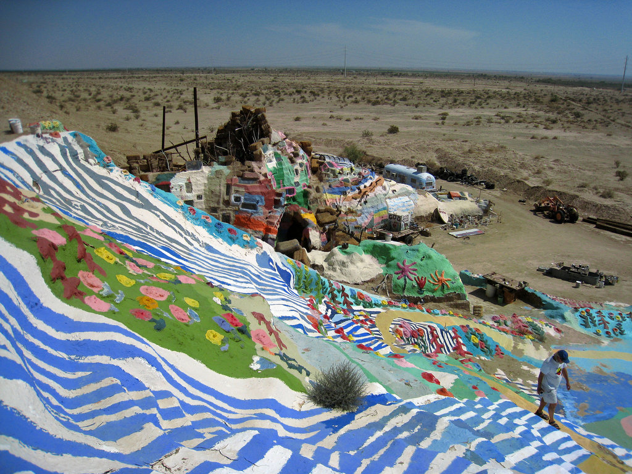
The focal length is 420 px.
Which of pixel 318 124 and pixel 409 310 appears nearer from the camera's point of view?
pixel 409 310

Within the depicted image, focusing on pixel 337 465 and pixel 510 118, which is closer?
pixel 337 465

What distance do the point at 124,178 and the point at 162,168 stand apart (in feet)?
16.9

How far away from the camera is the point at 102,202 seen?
7.94 meters

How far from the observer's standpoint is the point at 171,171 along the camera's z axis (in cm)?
1237

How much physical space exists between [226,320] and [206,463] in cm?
247

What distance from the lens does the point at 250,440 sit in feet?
12.3

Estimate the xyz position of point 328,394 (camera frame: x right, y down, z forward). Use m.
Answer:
(0.14, 1.80, 4.75)

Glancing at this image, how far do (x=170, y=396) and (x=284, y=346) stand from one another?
6.82 feet

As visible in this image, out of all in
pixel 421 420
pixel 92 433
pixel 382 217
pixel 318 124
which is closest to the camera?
pixel 92 433

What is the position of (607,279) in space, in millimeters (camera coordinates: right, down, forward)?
(10436, 1516, 14938)

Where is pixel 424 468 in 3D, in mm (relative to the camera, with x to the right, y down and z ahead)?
(1007, 2137, 3852)

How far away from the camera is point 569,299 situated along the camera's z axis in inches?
538

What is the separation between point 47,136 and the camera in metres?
7.76

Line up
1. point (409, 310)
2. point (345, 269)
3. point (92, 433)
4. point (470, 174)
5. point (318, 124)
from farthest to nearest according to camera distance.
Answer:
point (318, 124), point (470, 174), point (345, 269), point (409, 310), point (92, 433)

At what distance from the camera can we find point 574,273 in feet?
49.6

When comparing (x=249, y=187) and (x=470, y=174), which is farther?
(x=470, y=174)

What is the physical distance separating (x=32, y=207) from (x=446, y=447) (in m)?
5.43

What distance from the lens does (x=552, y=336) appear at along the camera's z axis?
35.1ft

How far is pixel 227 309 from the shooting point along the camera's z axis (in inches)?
237

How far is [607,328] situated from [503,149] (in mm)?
26198

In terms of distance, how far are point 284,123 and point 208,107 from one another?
1021 centimetres

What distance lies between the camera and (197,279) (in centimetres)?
670
